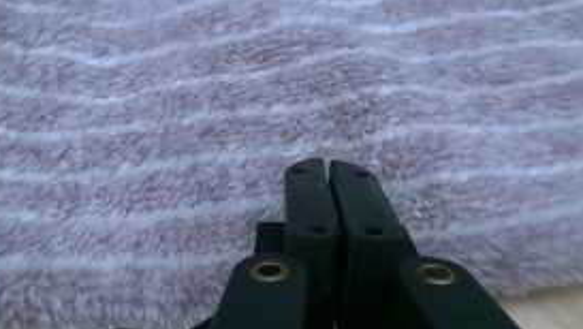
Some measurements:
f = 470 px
Q1. 2 inches: is the spot at pixel <353, 206> farther than that from the camera?
A1. yes

Q2. Checking: how far is the spot at pixel <13, 5> from my camera right now (inches)?
A2. 5.4 inches

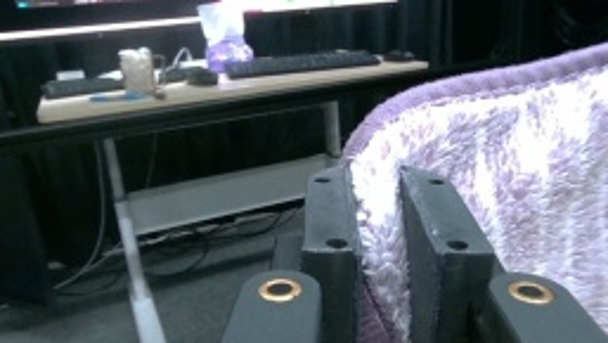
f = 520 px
Q3. 170 inches: is the spot at pixel <27, 53> farther than that from the camera?
A3. no

Q4. Checking: how far is the spot at pixel <259, 233> from my camera right now (inches)?
A4. 85.2 inches

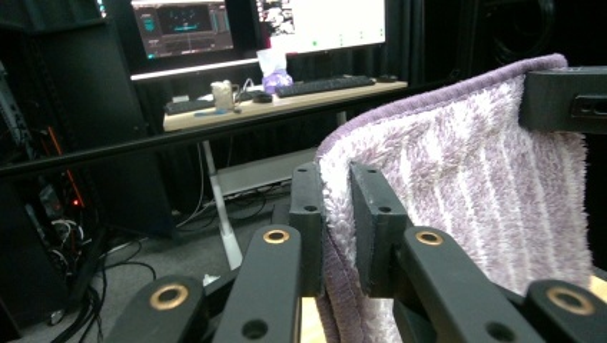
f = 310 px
Q5. 26 inches: is the spot at pixel <178, 49> farther than that from the camera?
A5. yes

Q6. Checking: how far is the spot at pixel <241, 186> from my camera right now (inches)?
A6. 65.5 inches

